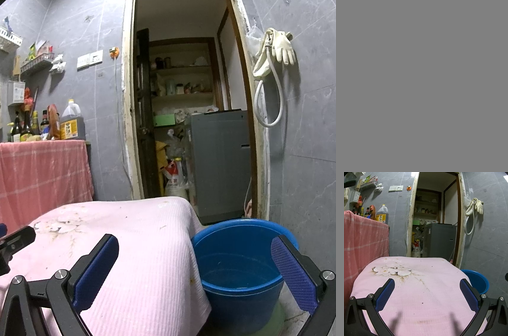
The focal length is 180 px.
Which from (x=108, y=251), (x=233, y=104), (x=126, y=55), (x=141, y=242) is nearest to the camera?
(x=108, y=251)

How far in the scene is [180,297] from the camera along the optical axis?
195 millimetres

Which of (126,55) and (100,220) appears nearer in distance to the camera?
(100,220)

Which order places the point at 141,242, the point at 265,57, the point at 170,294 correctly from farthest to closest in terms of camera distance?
the point at 265,57 > the point at 141,242 > the point at 170,294

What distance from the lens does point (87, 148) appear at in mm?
956

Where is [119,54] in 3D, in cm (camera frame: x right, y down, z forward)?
(-30.2, -65.7, 88.8)

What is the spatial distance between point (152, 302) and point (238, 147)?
1281mm

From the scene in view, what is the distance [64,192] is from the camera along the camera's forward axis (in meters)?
0.67

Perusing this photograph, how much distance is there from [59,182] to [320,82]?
3.653 feet

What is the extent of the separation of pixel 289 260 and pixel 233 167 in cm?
129.9

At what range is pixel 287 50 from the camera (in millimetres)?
571

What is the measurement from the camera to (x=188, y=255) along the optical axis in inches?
10.69

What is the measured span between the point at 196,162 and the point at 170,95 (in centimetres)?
120.3

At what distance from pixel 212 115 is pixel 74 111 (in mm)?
920

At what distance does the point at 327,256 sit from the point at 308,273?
0.80 m

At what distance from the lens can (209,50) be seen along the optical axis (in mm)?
1980

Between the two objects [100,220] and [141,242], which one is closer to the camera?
[141,242]

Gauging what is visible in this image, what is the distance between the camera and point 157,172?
1855 mm

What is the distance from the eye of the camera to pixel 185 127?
1.55 meters

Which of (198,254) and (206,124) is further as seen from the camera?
(206,124)

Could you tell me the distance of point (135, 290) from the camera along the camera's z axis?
0.599ft

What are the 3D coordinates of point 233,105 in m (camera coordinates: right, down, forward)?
(0.692, -0.702, 1.826)

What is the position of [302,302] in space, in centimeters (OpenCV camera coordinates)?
(6.0, 6.1, 4.9)
